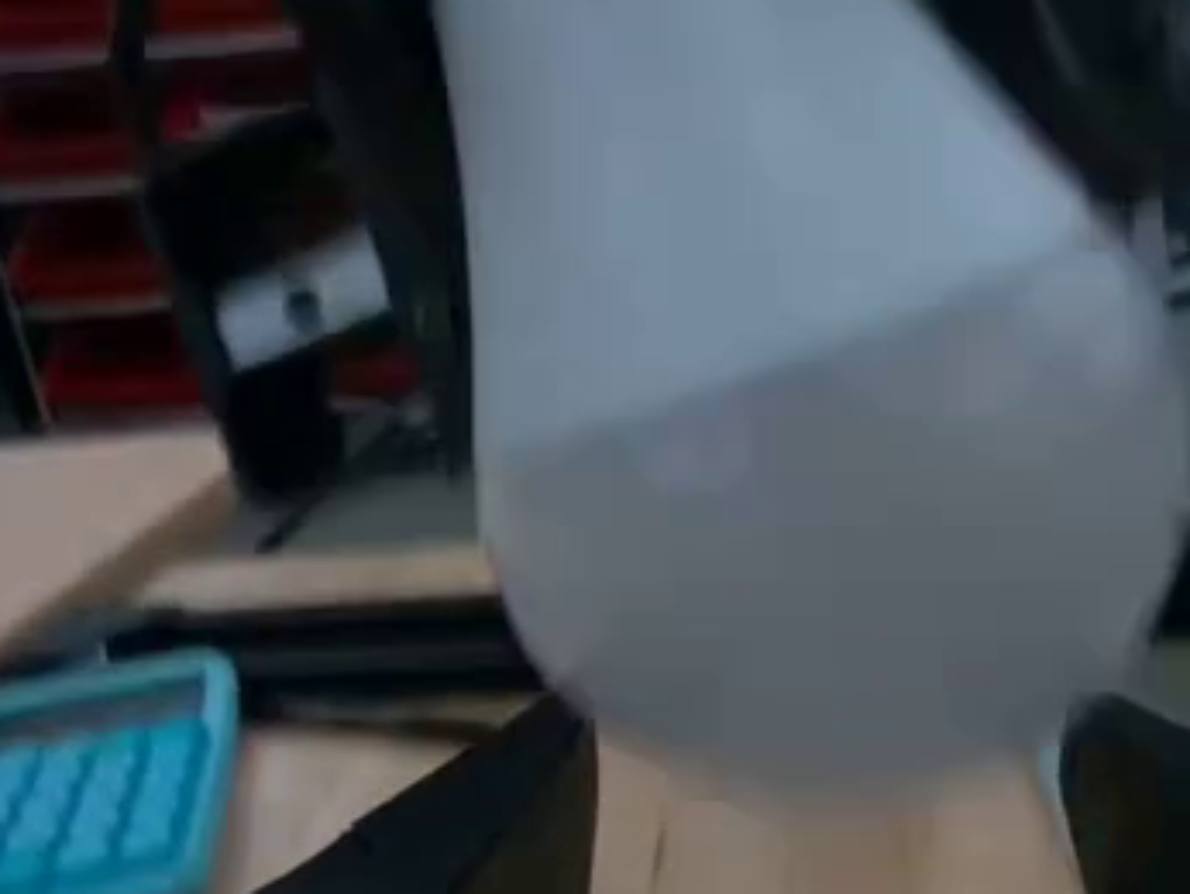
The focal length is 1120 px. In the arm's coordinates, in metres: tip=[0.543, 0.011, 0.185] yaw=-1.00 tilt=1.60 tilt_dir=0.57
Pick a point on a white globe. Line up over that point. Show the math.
White globe: at (806, 486)
Where the gripper would land: below the image
Gap right in the image ~ -0.003 m
Gap up in the image ~ -0.017 m (measured parallel to the ground, though from here the point appears above the landing spot)
Image right, in the arm's axes = (cos(yaw), sin(yaw)) = (cos(-1.00), sin(-1.00)) = (0.540, -0.841)
Image up, in the arm's axes = (-sin(yaw), cos(yaw)) = (0.841, 0.540)
Move = gap right * image right + gap up * image up = -0.003 * (0.540, -0.841) + (-0.017) * (0.841, 0.540) = (-0.016, -0.007) m
Goal = tip + move = (0.543, 0.011) + (-0.016, -0.007) = (0.527, 0.004) m
Length of the move = sqrt((-0.016)**2 + (-0.007)**2) = 0.017 m
Already lined up (within 0.02 m)? 0.017 < 0.02, so yes
